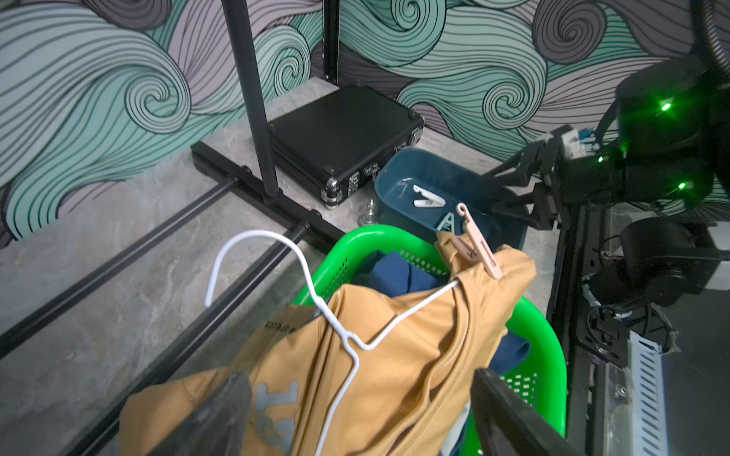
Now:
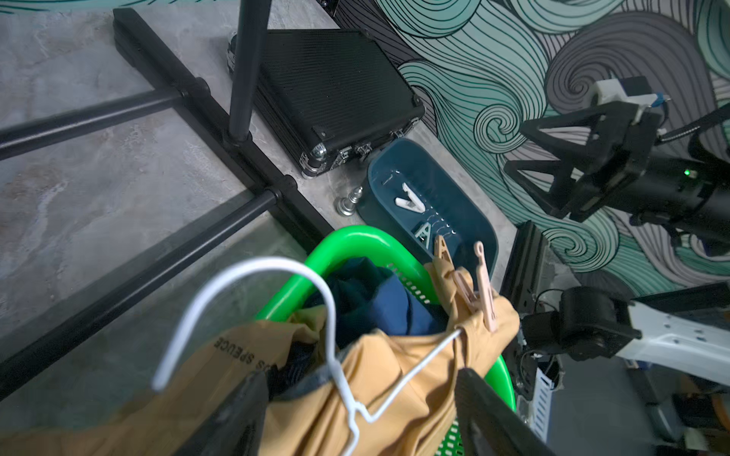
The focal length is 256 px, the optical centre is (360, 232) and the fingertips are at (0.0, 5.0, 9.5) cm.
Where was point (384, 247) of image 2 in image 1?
[391, 238]
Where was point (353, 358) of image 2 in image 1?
[338, 300]
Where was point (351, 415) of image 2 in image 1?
[344, 341]
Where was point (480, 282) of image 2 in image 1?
[472, 237]
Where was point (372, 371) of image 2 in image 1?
[363, 313]
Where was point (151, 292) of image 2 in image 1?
[231, 313]
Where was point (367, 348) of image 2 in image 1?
[350, 293]
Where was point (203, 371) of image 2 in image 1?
[258, 343]
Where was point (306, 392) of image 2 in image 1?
[306, 324]
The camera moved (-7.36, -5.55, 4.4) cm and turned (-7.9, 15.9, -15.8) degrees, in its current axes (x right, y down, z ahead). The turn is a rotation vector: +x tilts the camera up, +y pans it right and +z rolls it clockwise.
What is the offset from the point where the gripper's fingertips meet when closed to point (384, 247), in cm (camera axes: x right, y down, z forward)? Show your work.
In image 1: (391, 238)
Lens distortion: small
With the camera's turn undone = (391, 238) rotated by (7.9, -15.9, 15.8) degrees = (322, 201)
Parallax in x = 322 − 384 = -62 px
Pixels from centre = 322 − 360 = -38 px
Depth = (focal length × move right − pixels from centre × move ahead) / parallax = (256 × (-7.36) − (-38) × 4.4) / (-62) = (-1884.16 − (-167.2)) / (-62) = -1716.96 / (-62) = 27.7 cm
Right of the camera = (x − centre x) × depth / focal length = (384 − 360) × 27.7 / 256 = 2.6 cm
Down from the camera = (y − centre y) × depth / focal length = (247 − 232) × 27.7 / 256 = 1.6 cm
From the fingertips = (right, down, depth) − fingertips = (2.6, 1.6, 27.7) − (0.0, 5.0, 9.5) = (2.6, -3.4, 18.2) cm
Would the fingertips close on that exact spot? no
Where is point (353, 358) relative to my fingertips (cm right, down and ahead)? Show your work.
In image 1: (338, 300)
Lens distortion: small
With the camera's turn undone = (338, 300) rotated by (7.9, -15.9, 15.8) degrees = (251, 248)
Parallax in y = 248 − 358 = -110 px
Pixels from centre = 248 − 232 = 16 px
Depth = (focal length × move down − pixels from centre × move ahead) / parallax = (256 × (-5.55) − 16 × 4.4) / (-110) = (-1420.8 − 70.4) / (-110) = -1491.2 / (-110) = 13.6 cm
Right of the camera ≈ -0.4 cm
Down from the camera ≈ 6.2 cm
From the fingertips = (right, down, depth) − fingertips = (-0.4, 6.2, 13.6) − (0.0, 5.0, 9.5) = (-0.4, 1.2, 4.1) cm
Would the fingertips close on that exact spot? no
